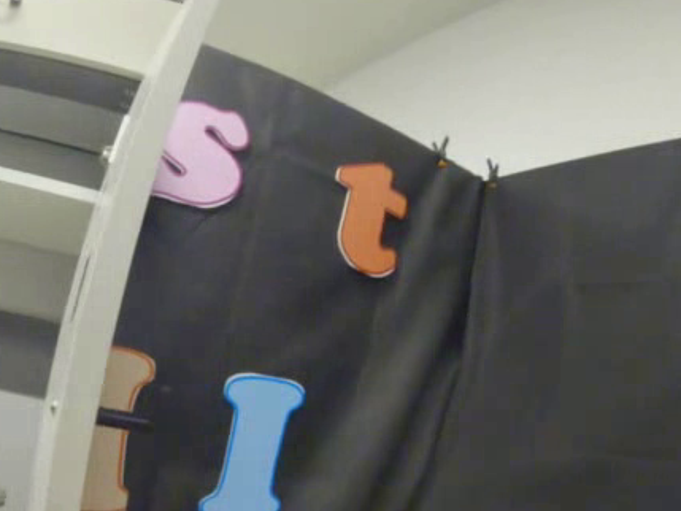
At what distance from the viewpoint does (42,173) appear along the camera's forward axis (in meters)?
0.642

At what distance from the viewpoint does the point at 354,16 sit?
1716 millimetres

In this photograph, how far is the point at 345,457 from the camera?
0.893 metres

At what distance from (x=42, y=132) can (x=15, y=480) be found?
0.563m

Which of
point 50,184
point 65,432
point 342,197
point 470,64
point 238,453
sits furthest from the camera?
point 470,64

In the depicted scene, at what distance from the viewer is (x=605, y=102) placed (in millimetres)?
1091

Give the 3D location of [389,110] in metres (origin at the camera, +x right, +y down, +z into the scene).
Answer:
(0.184, -0.579, 1.714)

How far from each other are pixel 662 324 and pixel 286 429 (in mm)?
703

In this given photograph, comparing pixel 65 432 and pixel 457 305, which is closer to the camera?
pixel 65 432

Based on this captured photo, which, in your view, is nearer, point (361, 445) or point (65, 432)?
point (65, 432)

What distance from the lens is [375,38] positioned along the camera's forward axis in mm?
1825

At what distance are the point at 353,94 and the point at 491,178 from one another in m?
0.982

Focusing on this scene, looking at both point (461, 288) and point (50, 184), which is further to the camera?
point (461, 288)

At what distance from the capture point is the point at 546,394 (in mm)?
822

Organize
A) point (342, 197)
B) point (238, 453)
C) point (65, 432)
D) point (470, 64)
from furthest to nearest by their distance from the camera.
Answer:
1. point (470, 64)
2. point (342, 197)
3. point (238, 453)
4. point (65, 432)

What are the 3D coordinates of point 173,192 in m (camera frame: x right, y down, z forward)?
(-0.286, -0.131, 0.849)

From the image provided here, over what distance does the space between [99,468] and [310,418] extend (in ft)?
1.313

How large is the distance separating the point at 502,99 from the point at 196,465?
4.289ft

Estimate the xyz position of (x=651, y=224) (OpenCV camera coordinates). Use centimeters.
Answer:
(56.9, -8.6, 80.4)

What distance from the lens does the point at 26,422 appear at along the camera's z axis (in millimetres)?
553

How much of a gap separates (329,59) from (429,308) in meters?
1.422

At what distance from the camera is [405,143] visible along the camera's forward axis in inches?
45.95

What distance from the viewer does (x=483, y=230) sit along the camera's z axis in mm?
1113
